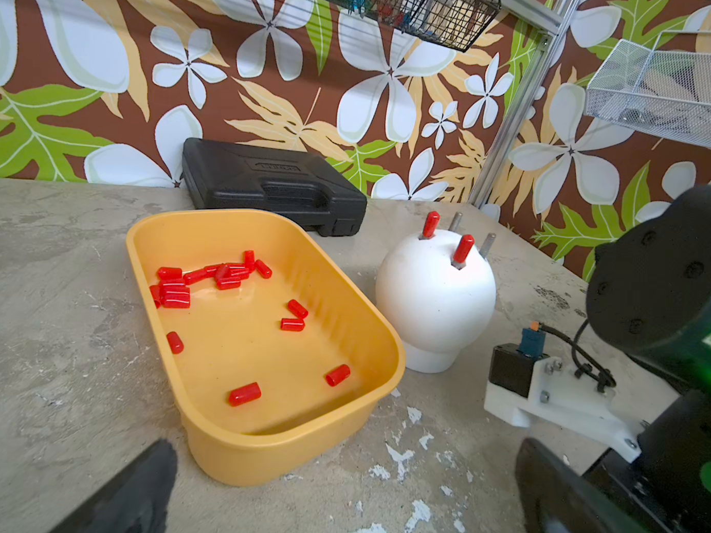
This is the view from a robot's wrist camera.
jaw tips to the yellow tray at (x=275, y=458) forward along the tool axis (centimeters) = 6.6
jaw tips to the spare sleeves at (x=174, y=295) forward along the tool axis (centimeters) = 21.0
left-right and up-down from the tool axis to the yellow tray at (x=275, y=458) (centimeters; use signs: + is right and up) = -4.2, -9.3
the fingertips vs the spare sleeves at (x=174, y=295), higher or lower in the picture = lower
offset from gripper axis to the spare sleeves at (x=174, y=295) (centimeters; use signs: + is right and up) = -16.1, -8.0
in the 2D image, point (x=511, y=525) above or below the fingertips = below
